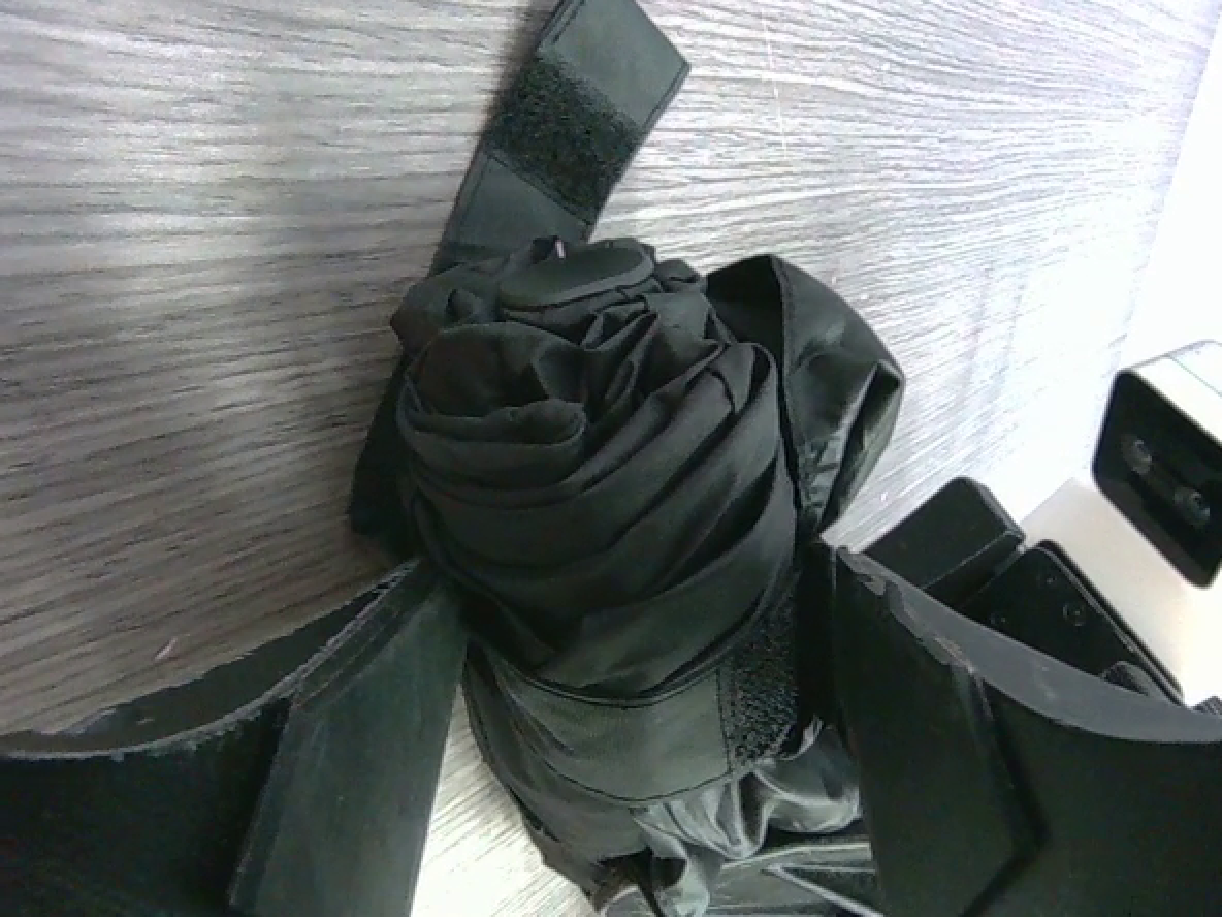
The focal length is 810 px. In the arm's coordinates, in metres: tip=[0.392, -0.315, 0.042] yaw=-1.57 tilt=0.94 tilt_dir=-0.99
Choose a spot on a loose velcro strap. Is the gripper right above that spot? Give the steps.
Loose velcro strap: pixel (558, 139)
Where the gripper would land: (644, 562)
Offset right in the image ≈ 0.009 m (measured in the arm's xy plane; from this camera angle, the point appears left of the landing spot)
Offset up in the image ≈ 0.072 m
Image right, in the arm's axes = (cos(yaw), sin(yaw)) = (cos(-1.57), sin(-1.57)) = (0.001, -1.000)
Image up, in the arm's axes = (-sin(yaw), cos(yaw)) = (1.000, 0.001)
Move = offset right · image right + offset up · image up = 0.009 · (0.001, -1.000) + 0.072 · (1.000, 0.001) = (0.072, -0.009) m
Goal = tip + move = (0.392, -0.315) + (0.072, -0.009) = (0.464, -0.324) m
Distance to move = √(0.072² + (-0.009)²) = 0.073 m
Lined up (within 0.02 m)? 0.073 ≥ 0.02, so no
